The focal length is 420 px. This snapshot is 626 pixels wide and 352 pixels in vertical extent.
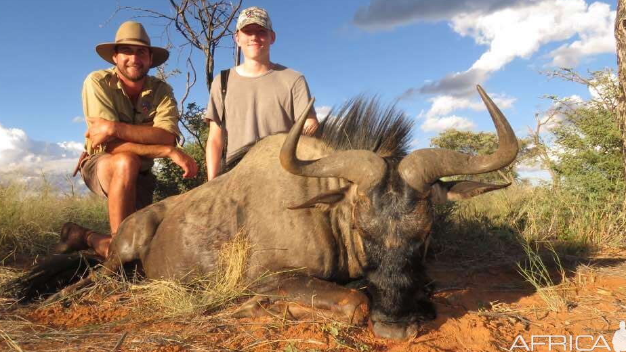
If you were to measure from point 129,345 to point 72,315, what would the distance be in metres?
1.08

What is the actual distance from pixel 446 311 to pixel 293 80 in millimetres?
3082

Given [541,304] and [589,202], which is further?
[589,202]

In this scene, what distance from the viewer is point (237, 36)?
5024 millimetres

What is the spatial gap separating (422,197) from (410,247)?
345 millimetres

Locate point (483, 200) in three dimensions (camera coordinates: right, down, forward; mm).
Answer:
(3025, 427, 7507)

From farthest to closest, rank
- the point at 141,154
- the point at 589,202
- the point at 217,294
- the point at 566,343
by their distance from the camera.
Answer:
the point at 589,202, the point at 141,154, the point at 217,294, the point at 566,343

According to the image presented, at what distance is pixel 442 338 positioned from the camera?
2.53 meters

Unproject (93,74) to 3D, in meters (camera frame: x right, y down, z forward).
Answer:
(-2.43, -1.12, 4.61)

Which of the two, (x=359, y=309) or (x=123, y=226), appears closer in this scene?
(x=359, y=309)

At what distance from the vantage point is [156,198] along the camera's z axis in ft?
25.9

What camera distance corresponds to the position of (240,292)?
3.14 meters

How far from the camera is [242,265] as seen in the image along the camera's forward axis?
10.8 ft

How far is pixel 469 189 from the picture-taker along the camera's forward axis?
3.05 meters

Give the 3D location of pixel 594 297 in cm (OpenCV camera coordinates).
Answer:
(213, 92, 320)

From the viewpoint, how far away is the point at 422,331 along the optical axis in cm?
259

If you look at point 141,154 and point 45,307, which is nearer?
point 45,307

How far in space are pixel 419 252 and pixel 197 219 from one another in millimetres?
1947

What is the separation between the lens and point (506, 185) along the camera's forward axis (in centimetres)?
279

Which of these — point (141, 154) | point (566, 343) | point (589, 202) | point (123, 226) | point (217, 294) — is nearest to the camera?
point (566, 343)

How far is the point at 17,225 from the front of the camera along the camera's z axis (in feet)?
18.3

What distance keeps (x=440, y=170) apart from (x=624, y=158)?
371 centimetres

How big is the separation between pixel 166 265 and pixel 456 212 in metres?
4.57
